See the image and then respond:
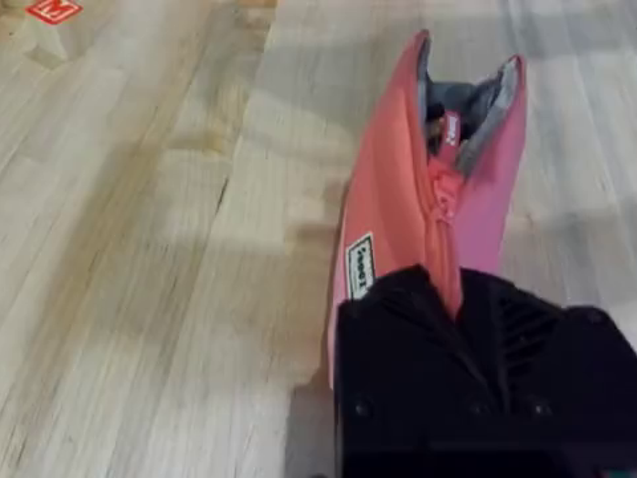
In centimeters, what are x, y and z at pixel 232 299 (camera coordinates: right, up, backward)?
(-4.9, -3.4, -27.6)

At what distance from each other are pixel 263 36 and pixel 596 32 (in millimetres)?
333

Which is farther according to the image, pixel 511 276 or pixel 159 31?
pixel 159 31

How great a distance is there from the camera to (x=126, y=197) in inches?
12.09

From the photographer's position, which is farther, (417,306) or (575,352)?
(417,306)

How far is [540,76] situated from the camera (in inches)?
16.90

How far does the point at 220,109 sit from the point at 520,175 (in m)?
0.228

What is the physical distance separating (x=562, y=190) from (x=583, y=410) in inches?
11.39

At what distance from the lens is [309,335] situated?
0.882 ft

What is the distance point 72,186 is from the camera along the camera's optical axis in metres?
0.307

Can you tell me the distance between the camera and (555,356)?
0.119 meters

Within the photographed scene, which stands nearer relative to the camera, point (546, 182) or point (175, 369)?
point (175, 369)

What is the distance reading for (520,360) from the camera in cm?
12.0

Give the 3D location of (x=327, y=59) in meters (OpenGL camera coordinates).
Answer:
(0.007, 0.151, -0.407)

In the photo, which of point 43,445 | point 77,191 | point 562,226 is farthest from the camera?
point 562,226

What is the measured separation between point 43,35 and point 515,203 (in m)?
0.364

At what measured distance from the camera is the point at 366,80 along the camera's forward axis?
0.399m

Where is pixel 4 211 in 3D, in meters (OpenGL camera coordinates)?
(-0.188, 0.016, -0.292)

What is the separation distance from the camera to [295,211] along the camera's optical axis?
1.035 ft

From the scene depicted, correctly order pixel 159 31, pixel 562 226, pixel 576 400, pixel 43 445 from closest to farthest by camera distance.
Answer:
pixel 576 400 → pixel 43 445 → pixel 562 226 → pixel 159 31

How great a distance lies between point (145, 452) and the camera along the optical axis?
0.228 meters

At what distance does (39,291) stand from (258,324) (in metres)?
0.121

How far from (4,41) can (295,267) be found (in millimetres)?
293
